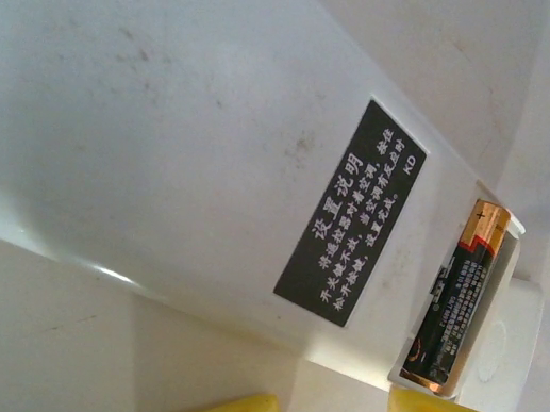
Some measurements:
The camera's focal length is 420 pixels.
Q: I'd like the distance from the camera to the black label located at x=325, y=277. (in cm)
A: It's roughly 7.0 centimetres from the lens.
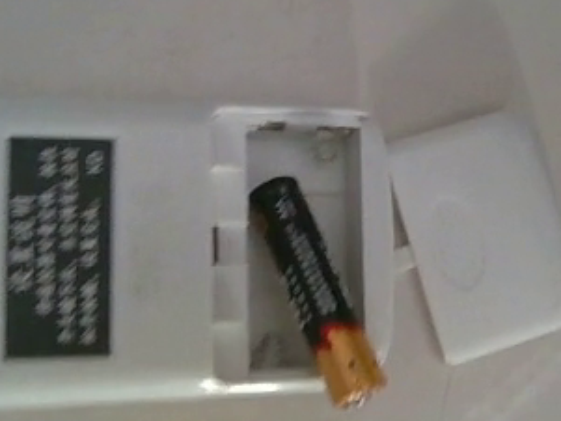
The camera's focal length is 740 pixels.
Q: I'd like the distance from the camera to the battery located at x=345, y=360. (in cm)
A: It's roughly 12.7 centimetres from the lens.
